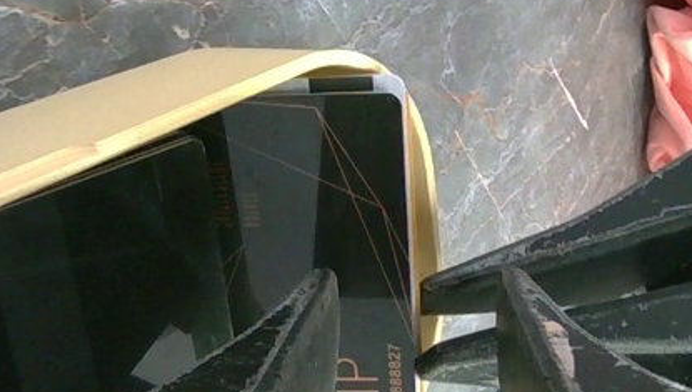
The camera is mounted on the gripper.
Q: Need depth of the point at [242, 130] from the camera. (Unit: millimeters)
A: 146 millimeters.
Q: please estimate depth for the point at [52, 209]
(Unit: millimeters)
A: 135 millimeters.
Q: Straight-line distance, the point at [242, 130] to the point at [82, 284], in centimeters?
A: 4.2 centimeters.
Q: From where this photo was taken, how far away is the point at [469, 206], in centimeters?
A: 28.3 centimeters.
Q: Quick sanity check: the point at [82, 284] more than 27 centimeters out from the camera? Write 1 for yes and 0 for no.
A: 0
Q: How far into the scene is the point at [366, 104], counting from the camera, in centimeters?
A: 14.2 centimeters.
